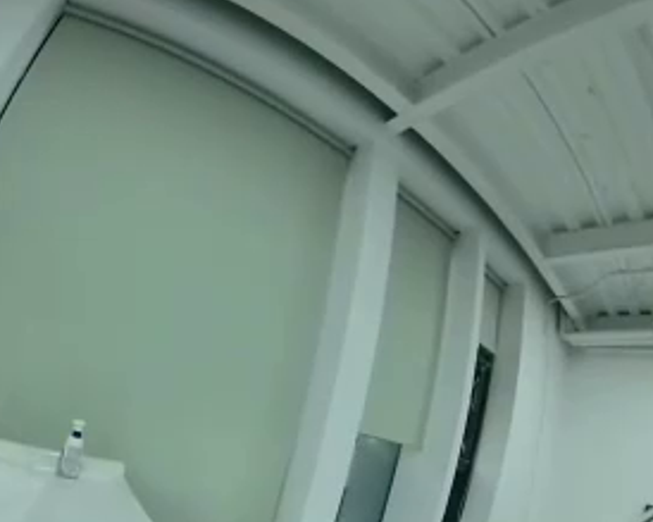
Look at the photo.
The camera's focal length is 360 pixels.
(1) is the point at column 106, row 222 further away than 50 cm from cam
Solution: Yes
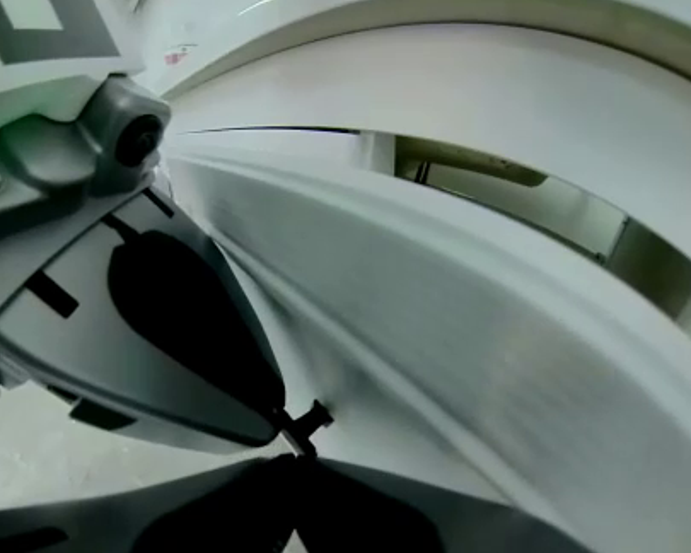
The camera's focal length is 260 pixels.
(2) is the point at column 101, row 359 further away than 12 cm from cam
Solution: No
